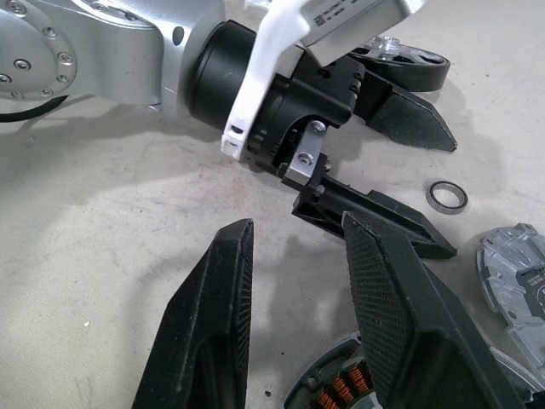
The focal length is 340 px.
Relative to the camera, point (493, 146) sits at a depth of 0.210 meters.
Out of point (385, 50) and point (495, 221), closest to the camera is point (495, 221).
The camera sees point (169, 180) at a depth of 0.188 meters.
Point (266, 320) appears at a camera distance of 0.146 meters.
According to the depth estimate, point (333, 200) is 0.153 meters from the camera.
